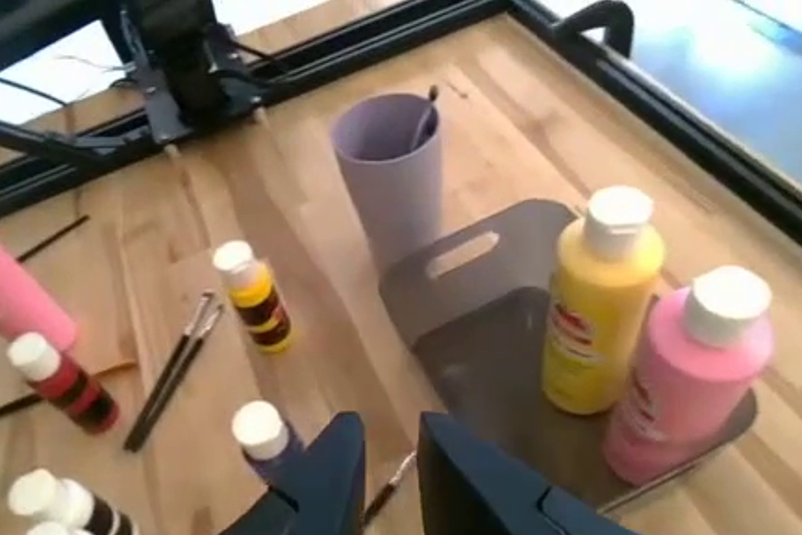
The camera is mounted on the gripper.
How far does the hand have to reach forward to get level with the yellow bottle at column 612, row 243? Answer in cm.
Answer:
17.4 centimetres
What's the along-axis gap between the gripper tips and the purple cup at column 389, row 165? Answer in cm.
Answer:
29.6 centimetres
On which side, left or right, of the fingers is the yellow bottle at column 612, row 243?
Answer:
Right
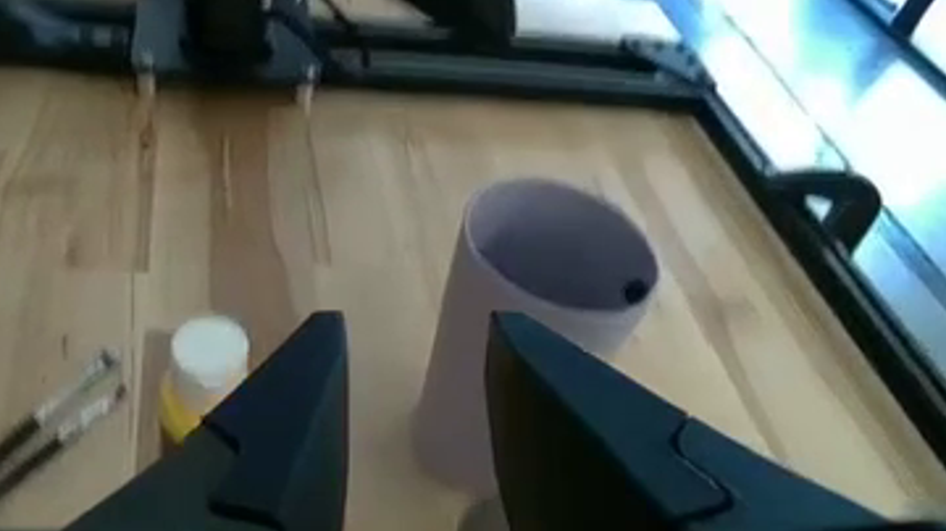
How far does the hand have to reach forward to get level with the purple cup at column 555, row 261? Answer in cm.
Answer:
23.5 centimetres
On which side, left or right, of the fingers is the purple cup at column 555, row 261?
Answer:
Right
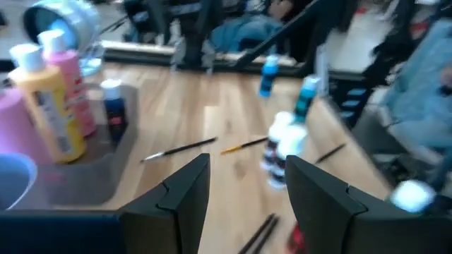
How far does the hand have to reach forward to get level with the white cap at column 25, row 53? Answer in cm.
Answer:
17.5 centimetres
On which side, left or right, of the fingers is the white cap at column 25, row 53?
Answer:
Left
